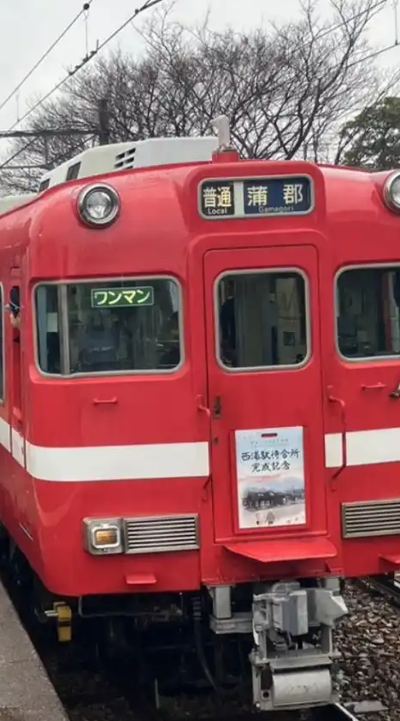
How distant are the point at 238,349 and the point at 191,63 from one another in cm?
1858

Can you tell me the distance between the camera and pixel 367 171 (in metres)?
6.37

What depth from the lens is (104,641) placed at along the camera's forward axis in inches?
288

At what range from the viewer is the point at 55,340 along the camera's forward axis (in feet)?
19.5

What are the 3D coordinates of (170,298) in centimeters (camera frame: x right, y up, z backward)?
(-16, 34, -591)

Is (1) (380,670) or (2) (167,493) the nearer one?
(2) (167,493)

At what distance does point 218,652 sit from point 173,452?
4.55ft

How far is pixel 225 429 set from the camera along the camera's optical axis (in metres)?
5.82

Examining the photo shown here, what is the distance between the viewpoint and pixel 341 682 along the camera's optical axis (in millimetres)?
7208

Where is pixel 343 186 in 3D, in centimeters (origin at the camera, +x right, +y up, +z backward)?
(81, 98, -610)

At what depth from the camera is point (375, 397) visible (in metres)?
6.02

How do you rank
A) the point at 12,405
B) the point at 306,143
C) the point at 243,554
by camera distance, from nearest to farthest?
the point at 243,554 → the point at 12,405 → the point at 306,143

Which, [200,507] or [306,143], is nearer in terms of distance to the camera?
[200,507]

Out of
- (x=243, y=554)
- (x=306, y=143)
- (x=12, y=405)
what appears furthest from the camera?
(x=306, y=143)

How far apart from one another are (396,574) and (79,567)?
5.24 meters

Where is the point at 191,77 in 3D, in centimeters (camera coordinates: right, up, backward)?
(-18, 613, -2330)

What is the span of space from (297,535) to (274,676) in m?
0.75

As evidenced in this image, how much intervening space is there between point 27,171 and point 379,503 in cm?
3000

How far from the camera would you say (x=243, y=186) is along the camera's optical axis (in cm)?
586

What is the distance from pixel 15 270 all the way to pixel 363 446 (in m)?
2.36

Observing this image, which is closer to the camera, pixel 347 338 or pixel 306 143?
pixel 347 338

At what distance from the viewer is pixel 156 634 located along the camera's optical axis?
7047mm

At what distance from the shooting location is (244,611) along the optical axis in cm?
602
